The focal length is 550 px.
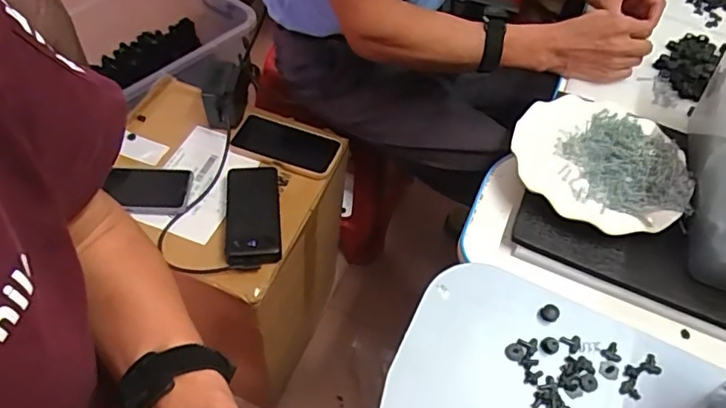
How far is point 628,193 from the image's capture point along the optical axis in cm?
55.8

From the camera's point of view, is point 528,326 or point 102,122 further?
point 528,326

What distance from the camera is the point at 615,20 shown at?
0.667 metres

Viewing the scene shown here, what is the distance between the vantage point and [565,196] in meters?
0.565

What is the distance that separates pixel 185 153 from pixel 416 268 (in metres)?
0.623

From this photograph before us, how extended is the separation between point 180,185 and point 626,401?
0.619 metres

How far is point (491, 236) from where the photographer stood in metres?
0.567

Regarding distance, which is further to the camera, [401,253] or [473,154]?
[401,253]

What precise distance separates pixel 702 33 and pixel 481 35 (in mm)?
358

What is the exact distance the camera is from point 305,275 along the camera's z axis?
34.28 inches

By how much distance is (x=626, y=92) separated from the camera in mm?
696

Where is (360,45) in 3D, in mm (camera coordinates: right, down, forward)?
(-3, -198, 680)

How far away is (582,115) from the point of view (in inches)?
24.46

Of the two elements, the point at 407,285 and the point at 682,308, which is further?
the point at 407,285

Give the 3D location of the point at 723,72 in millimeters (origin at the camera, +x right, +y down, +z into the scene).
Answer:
(452, -165, 684)

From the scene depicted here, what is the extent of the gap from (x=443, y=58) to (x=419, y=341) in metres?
0.388

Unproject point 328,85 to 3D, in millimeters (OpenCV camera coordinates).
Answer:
(-51, -176, 810)

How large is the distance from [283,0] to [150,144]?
0.953 feet

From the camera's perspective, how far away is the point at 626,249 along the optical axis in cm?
52.5

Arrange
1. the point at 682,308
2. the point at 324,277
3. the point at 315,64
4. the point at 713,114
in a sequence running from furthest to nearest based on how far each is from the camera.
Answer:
the point at 324,277 > the point at 315,64 > the point at 713,114 > the point at 682,308

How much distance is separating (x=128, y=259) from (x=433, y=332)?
0.223 metres

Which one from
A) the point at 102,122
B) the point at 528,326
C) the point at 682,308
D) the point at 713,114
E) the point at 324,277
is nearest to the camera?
the point at 102,122

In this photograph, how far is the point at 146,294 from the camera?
13.37 inches
